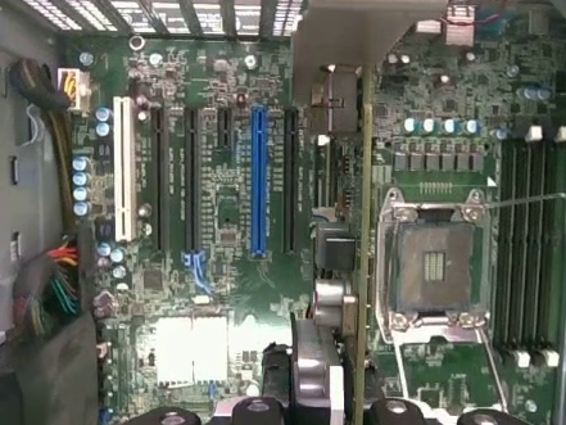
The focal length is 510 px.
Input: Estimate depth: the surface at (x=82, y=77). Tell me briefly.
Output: 0.294m.
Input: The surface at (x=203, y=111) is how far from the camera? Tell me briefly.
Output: The camera is 0.316m from the surface at (x=203, y=111).
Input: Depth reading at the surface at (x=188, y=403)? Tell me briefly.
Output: Roughly 0.329m.
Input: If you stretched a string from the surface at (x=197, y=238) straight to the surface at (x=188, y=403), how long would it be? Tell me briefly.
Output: Approximately 0.109m.
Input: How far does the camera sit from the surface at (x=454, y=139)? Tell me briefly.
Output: It's about 0.327m away.
